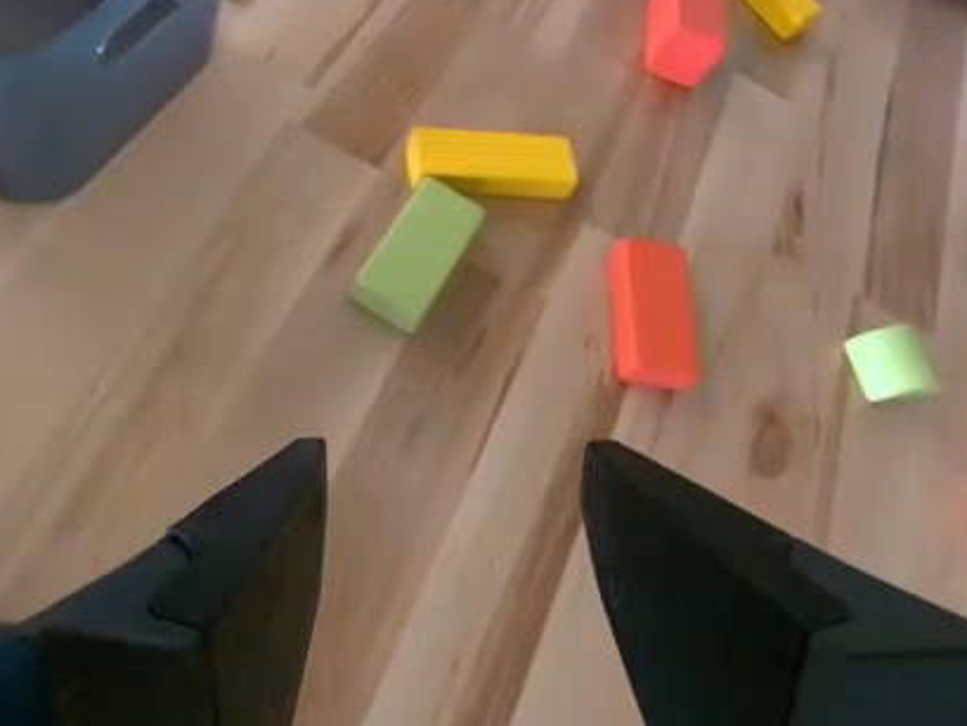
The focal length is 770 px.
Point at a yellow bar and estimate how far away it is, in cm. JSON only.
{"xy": [483, 161], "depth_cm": 32.0}
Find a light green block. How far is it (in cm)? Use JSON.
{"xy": [890, 358], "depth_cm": 32.8}
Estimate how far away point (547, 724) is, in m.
0.247
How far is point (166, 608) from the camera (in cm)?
6.0
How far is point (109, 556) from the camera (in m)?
0.236
